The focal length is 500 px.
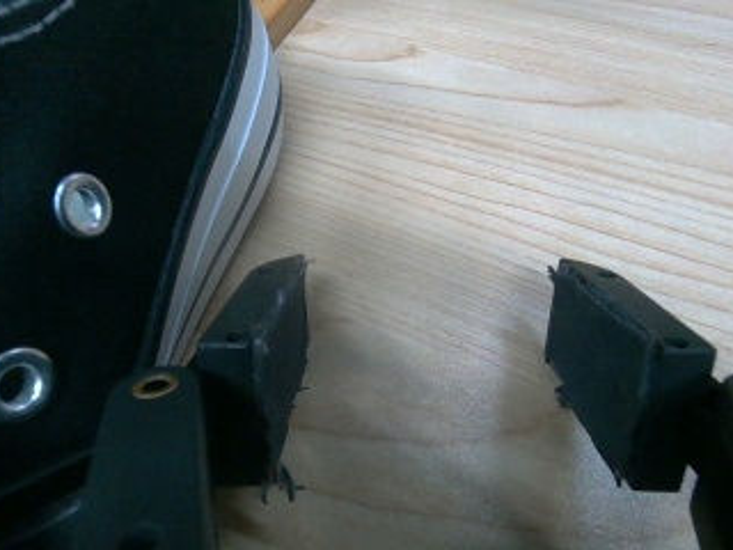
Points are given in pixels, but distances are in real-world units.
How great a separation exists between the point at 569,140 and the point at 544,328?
0.060m

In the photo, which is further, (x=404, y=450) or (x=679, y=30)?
(x=679, y=30)

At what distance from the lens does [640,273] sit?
118mm

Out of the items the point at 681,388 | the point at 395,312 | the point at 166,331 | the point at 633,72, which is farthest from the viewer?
the point at 633,72

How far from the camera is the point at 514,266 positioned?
0.119 m

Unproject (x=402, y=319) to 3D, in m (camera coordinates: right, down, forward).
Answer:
(0.008, 0.010, 0.113)

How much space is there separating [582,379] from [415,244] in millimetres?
55

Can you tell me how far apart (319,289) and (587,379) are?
62 mm

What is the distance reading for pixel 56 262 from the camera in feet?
0.237

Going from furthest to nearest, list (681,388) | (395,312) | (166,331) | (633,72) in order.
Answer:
(633,72) → (395,312) → (166,331) → (681,388)

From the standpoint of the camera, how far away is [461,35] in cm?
16.3

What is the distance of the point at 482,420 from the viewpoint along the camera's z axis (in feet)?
0.333

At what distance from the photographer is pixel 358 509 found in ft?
0.307

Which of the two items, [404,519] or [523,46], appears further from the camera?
[523,46]

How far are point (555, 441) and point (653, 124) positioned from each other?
3.92 inches

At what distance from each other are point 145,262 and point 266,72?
0.165 feet

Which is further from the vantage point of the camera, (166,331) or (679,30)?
(679,30)

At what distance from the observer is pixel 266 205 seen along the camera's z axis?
0.129 meters

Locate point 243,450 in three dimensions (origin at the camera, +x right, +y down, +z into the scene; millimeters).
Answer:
(-17, 24, 70)

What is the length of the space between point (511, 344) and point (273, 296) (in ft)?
0.187

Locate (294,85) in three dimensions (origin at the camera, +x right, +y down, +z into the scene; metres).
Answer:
(-0.022, -0.058, 0.152)

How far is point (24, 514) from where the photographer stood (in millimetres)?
70

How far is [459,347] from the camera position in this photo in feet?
0.359
